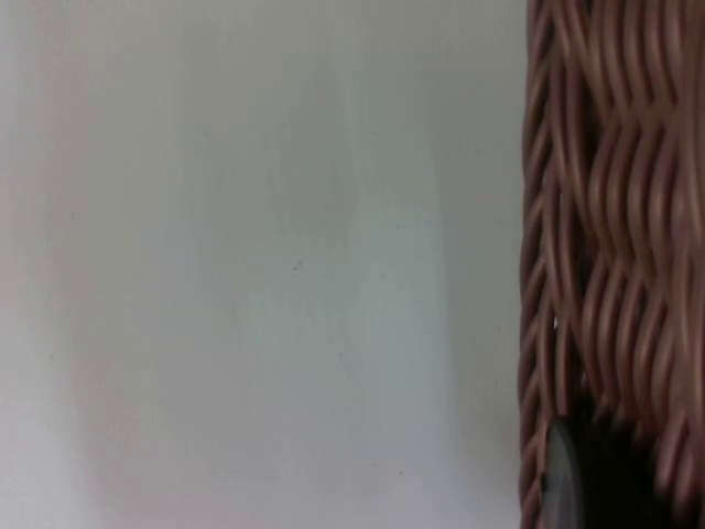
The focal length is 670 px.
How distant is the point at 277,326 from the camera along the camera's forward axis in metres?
0.231

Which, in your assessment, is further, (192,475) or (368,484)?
(368,484)

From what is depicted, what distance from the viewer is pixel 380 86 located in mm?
238

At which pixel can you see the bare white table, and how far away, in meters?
(255, 277), 0.226 meters

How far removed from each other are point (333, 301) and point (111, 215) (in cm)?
7.9

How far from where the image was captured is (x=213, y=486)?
227 millimetres

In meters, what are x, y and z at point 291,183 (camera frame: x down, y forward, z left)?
(-0.031, 0.227, 0.022)

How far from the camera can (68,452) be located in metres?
0.206

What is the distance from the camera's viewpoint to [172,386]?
218 millimetres

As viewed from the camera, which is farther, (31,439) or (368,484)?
(368,484)

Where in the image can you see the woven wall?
(606, 244)

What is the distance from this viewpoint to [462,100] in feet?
0.829

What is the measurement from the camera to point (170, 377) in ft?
0.712

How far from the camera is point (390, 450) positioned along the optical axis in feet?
0.841

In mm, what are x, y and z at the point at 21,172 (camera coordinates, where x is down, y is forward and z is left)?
(-29, 192, 95)

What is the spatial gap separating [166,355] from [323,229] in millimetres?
67

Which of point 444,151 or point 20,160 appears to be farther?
point 444,151

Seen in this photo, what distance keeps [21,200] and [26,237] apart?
0.035ft

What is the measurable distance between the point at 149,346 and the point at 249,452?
5.1cm
